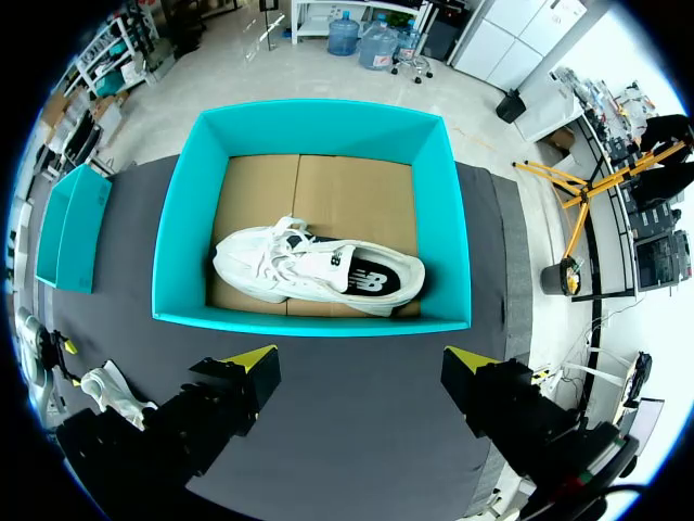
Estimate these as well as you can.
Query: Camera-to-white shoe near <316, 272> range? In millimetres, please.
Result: 244
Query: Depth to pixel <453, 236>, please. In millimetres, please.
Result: 265
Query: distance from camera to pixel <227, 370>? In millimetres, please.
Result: 67
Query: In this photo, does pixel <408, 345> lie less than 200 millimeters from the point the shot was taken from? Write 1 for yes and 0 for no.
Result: 0
